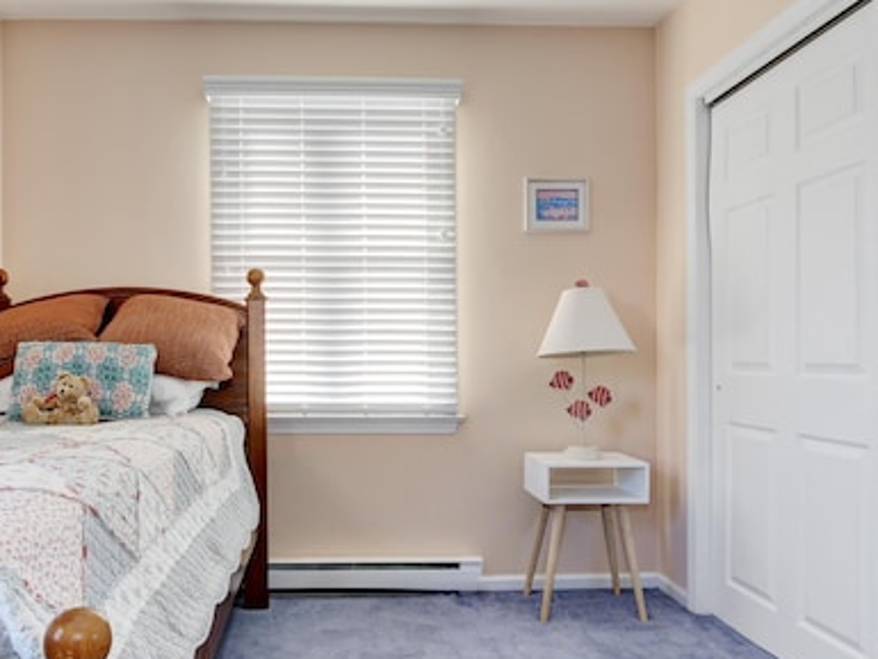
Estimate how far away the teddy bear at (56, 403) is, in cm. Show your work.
Edges: (19, 401), (98, 401)
True span ≈ 23.7 cm
Span in the image = 98 − 19 = 79 px
Focal length ≈ 740 px
Distance from the camera = focal length × true span / span in the image = 740 × 23.7 / 79 = 222.0 cm
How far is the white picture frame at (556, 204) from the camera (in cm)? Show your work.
Edges: (525, 204), (588, 204)
True span ≈ 27.5 cm
Span in the image = 588 − 525 = 63 px
Distance from the camera = focal length × true span / span in the image = 740 × 27.5 / 63 = 323.0 cm
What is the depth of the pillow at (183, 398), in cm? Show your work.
Edges: (151, 381), (217, 386)
True span ≈ 22.9 cm
Span in the image = √((217 − 151)² + (386 − 381)²) = 66 px
Distance from the camera = focal length × true span / span in the image = 740 × 22.9 / 66 = 256.8 cm
